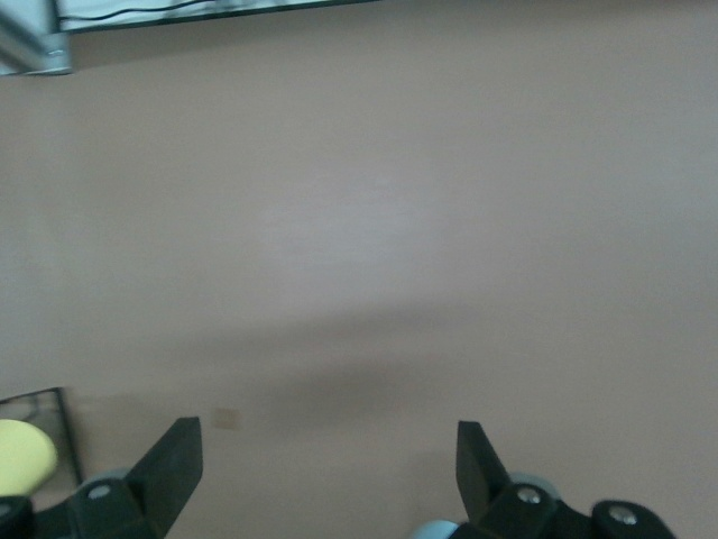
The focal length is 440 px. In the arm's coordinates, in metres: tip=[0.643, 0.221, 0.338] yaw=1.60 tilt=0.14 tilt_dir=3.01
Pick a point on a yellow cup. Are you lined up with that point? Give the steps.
Yellow cup: at (22, 455)
Where the gripper would land: (343, 328)
Error right in the picture ≈ -0.326 m
Error up in the picture ≈ -0.116 m
Picture right, in the arm's axes = (cos(yaw), sin(yaw)) = (cos(1.60), sin(1.60)) = (-0.029, 1.000)
Picture up, in the arm's axes = (-sin(yaw), cos(yaw)) = (-1.000, -0.029)
Move = error right × picture right + error up × picture up = -0.326 × (-0.029, 1.000) + (-0.116) × (-1.000, -0.029) = (0.125, -0.323) m
Goal = tip + move = (0.643, 0.221) + (0.125, -0.323) = (0.768, -0.102) m
Distance to move = √(0.125² + (-0.323)²) = 0.346 m
Lined up (within 0.02 m)? 0.346 ≥ 0.02, so no
